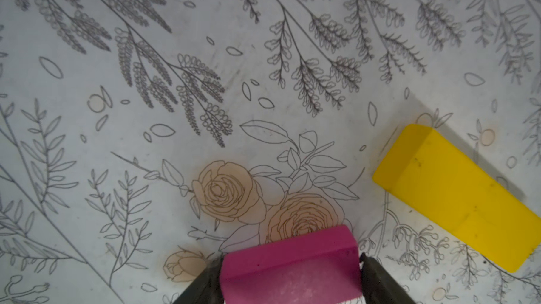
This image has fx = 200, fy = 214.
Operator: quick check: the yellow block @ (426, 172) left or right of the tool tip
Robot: Right, I think.
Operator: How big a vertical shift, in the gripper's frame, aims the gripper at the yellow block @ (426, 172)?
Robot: 4.4cm up relative to the gripper axis.
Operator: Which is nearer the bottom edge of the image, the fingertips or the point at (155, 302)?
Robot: The point at (155, 302) is closer to the bottom edge than the fingertips.
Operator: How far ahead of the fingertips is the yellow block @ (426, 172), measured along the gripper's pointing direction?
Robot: Roughly 0.8cm ahead of the tips.
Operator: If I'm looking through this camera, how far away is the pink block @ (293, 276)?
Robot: Around 8.6cm.
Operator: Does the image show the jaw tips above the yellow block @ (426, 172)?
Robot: No.
